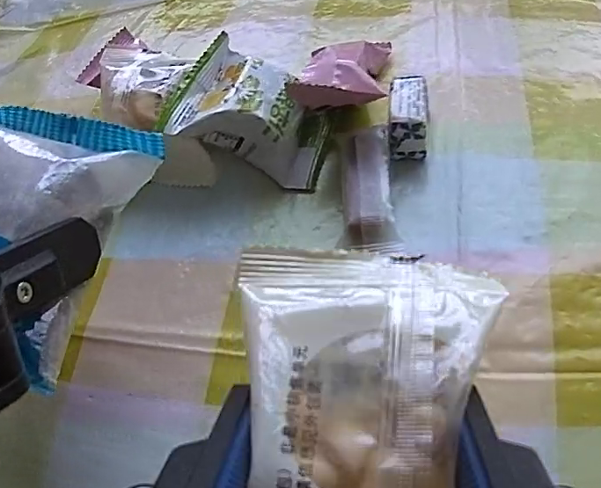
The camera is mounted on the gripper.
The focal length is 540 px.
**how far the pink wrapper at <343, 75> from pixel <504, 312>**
Somewhere around 0.108 meters.

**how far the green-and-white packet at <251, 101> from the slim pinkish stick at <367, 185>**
Somewhere around 0.057 meters.

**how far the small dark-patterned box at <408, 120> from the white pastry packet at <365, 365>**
Somewhere around 0.120 meters.

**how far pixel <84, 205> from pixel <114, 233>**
Somewhere around 0.077 meters.

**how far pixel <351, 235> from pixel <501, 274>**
Somewhere around 0.056 meters.

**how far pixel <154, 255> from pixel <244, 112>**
Somewhere around 0.067 meters.

